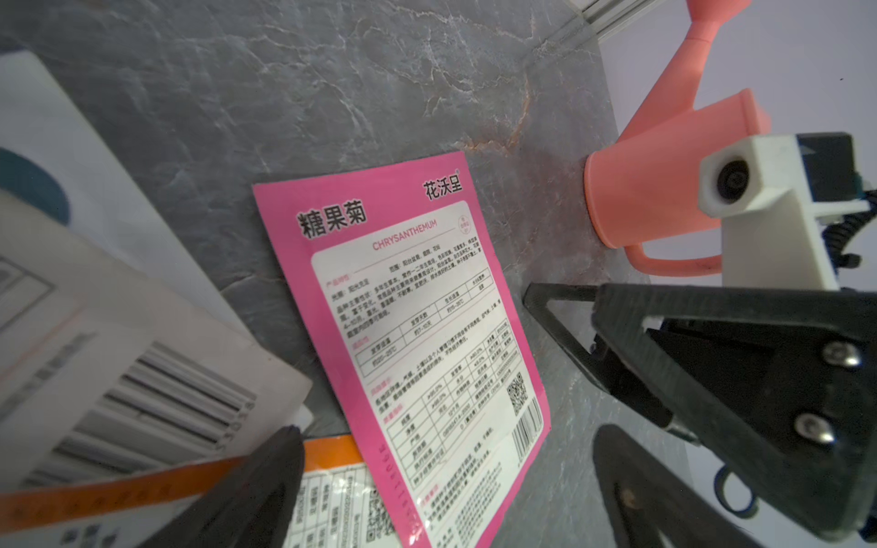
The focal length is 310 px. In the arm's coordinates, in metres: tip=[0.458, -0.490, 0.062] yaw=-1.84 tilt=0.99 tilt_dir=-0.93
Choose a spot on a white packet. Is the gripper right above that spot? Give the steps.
White packet: at (118, 360)
Spot straight below the gripper: (382, 426)
Gap right in the picture ≈ -0.076 m
Gap up in the picture ≈ 0.024 m
Picture right, in the arm's axes = (cos(yaw), sin(yaw)) = (cos(-1.84), sin(-1.84)) = (-0.266, -0.964)
Picture up, in the arm's axes = (-sin(yaw), cos(yaw)) = (0.964, -0.266)
Move = gap right × picture right + gap up × picture up = -0.076 × (-0.266, -0.964) + 0.024 × (0.964, -0.266) = (0.043, 0.067) m
Goal = tip + move = (0.458, -0.490) + (0.043, 0.067) = (0.501, -0.423) m
Length of the move = √(0.043² + 0.067²) = 0.080 m
Lined up (within 0.02 m)? 0.080 ≥ 0.02, so no
